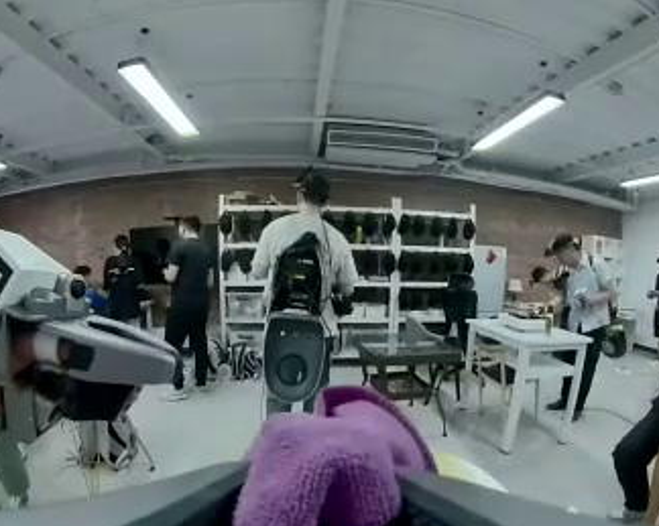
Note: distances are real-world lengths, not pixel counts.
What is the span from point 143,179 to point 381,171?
10.895 feet

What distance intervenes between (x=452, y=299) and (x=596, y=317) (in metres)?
1.383

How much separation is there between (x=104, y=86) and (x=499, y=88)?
3652mm

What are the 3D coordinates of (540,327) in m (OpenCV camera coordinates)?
(1.492, 0.415, 1.893)

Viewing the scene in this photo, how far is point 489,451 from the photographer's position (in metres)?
1.707

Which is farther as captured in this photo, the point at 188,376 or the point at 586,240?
the point at 586,240

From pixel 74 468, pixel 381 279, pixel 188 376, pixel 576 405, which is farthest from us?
pixel 381 279

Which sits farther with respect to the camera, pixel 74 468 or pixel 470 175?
pixel 470 175

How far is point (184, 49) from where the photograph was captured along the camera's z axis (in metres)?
2.102

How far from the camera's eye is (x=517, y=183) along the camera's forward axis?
4096 mm

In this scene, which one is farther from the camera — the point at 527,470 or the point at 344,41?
the point at 344,41

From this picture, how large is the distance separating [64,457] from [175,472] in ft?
2.781

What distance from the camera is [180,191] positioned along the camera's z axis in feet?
13.059

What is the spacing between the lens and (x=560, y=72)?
2121 millimetres

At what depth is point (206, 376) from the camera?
279.7 cm

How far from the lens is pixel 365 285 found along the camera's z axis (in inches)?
138.90

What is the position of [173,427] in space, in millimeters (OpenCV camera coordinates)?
(-1206, 1239, 1966)

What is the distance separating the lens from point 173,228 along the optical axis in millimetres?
3694

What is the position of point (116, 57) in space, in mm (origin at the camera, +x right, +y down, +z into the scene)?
(-1683, -1744, 2006)

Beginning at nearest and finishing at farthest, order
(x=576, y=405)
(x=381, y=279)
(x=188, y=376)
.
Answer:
1. (x=576, y=405)
2. (x=188, y=376)
3. (x=381, y=279)

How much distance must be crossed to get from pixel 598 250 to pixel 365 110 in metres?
4.439

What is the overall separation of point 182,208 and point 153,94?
210.9cm

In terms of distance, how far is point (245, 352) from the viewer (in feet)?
10.194
